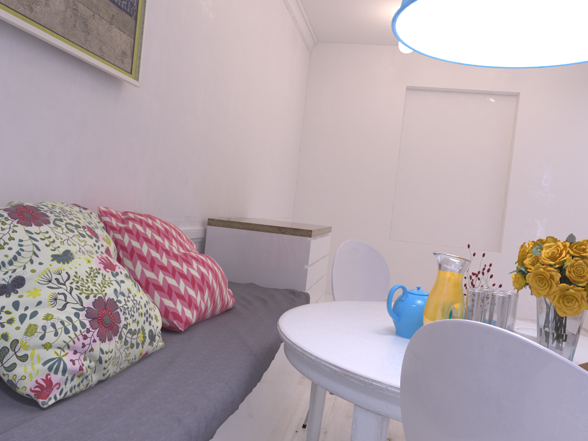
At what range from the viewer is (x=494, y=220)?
5802 millimetres

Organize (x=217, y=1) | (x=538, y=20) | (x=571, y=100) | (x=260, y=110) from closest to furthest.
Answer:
(x=538, y=20)
(x=217, y=1)
(x=260, y=110)
(x=571, y=100)

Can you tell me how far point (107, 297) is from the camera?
1.30m

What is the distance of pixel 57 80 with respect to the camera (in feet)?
5.61

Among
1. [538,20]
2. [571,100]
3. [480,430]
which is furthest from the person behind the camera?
[571,100]

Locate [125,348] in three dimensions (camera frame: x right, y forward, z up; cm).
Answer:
(-45, 134, -34)

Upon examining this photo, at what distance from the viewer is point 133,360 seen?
1.40 m

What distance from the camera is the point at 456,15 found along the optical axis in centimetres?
135

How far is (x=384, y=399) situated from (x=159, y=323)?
738mm

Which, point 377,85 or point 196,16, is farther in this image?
point 377,85

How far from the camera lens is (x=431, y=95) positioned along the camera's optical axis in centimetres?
592

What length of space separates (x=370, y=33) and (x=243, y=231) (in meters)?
3.44

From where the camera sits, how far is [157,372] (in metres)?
1.39

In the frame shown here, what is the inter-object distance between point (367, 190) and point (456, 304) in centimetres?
469

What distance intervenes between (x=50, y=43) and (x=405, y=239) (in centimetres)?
493

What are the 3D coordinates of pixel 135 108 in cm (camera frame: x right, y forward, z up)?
(-69, 223, 49)

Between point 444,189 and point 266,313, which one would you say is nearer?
point 266,313

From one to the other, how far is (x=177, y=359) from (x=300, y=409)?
1140 mm

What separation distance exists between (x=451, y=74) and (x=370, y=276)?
402 cm

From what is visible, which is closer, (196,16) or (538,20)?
(538,20)

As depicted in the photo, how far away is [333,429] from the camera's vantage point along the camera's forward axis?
228 centimetres

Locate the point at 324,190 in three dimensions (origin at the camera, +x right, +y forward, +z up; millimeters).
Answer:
(357, 6026, 357)

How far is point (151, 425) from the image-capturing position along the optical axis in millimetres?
1078
